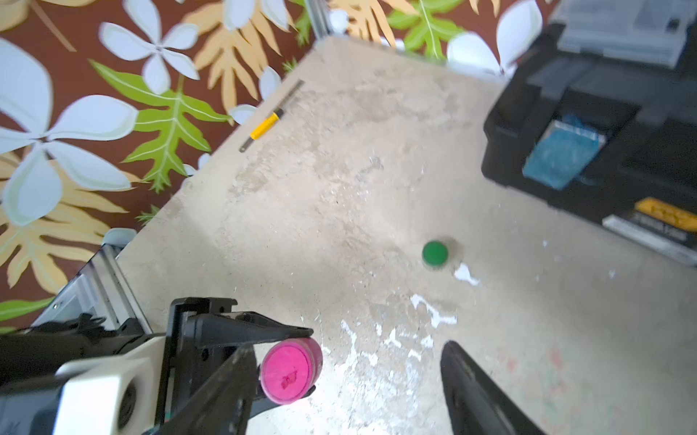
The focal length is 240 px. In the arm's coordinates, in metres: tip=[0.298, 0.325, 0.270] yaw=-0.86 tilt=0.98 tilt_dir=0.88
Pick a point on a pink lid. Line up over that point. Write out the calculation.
Pink lid: at (286, 367)
Going straight down, the gripper lands at: (395, 357)
Gap right in the image: about -0.054 m
Gap up in the image: about -0.006 m
Image right, in the arm's axes = (cos(yaw), sin(yaw)) = (cos(-0.86), sin(-0.86)) = (0.652, -0.758)
Image up, in the arm's axes = (-sin(yaw), cos(yaw)) = (0.758, 0.652)
Move = gap right * image right + gap up * image up = -0.054 * (0.652, -0.758) + (-0.006) * (0.758, 0.652) = (-0.040, 0.037) m
Target = tip + move = (0.298, 0.325) + (-0.040, 0.037) = (0.258, 0.362) m
Length of the move = sqrt((-0.040)^2 + 0.037^2) = 0.054 m
Lined up to begin with (within 0.02 m)? 0.054 >= 0.02, so no
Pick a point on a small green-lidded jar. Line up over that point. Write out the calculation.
Small green-lidded jar: at (434, 254)
Going straight down, the gripper lands at: (395, 357)
Gap right in the image: about 0.062 m
Gap up in the image: about 0.112 m
Image right, in the arm's axes = (cos(yaw), sin(yaw)) = (cos(-0.86), sin(-0.86)) = (0.652, -0.758)
Image up, in the arm's axes = (-sin(yaw), cos(yaw)) = (0.758, 0.652)
Move = gap right * image right + gap up * image up = 0.062 * (0.652, -0.758) + 0.112 * (0.758, 0.652) = (0.125, 0.026) m
Target = tip + move = (0.298, 0.325) + (0.125, 0.026) = (0.423, 0.351) m
Length of the move = sqrt(0.125^2 + 0.026^2) = 0.128 m
Lined up to begin with (within 0.02 m)? 0.128 >= 0.02, so no
